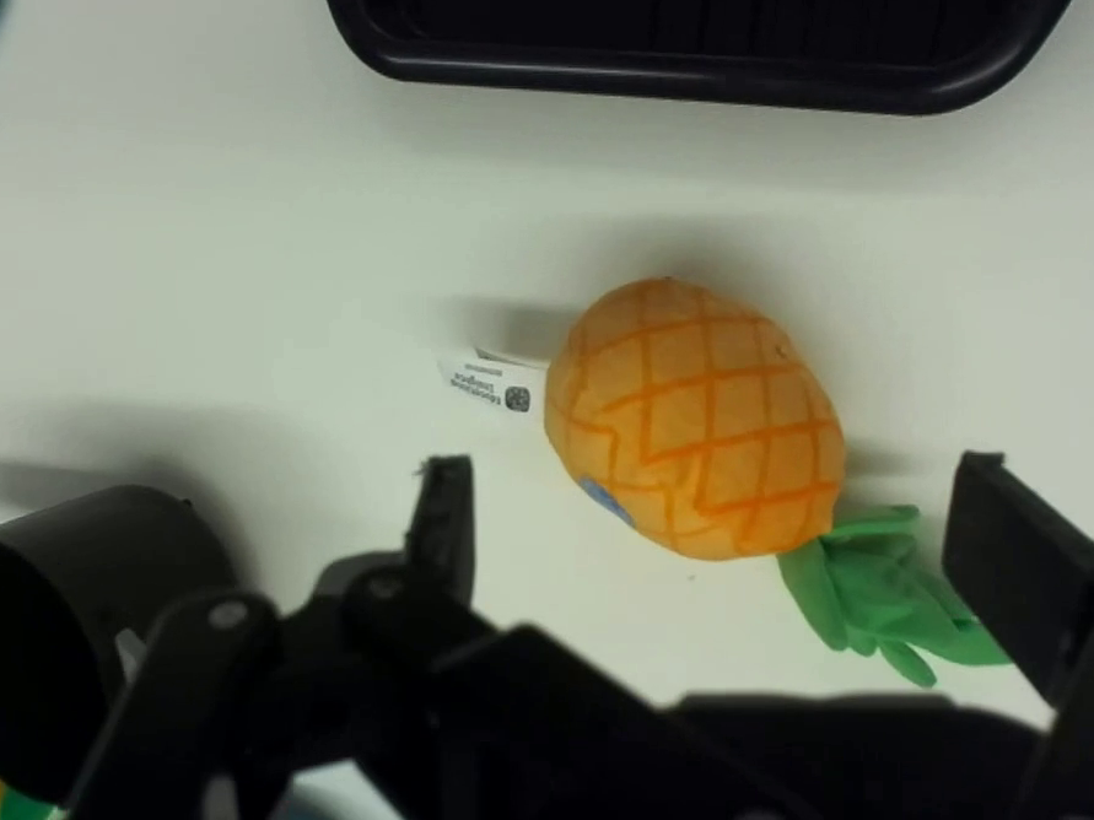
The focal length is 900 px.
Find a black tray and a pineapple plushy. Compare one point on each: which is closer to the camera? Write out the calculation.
Black tray: at (853, 23), depth ≈ 29.7 cm
Pineapple plushy: at (690, 413), depth ≈ 26.5 cm
Depths: 26.5 < 29.7
Closer: pineapple plushy
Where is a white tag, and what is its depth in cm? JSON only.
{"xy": [505, 382], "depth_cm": 34.6}
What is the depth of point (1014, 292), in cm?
30.4
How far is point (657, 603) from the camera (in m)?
0.367
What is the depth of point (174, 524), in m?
0.402
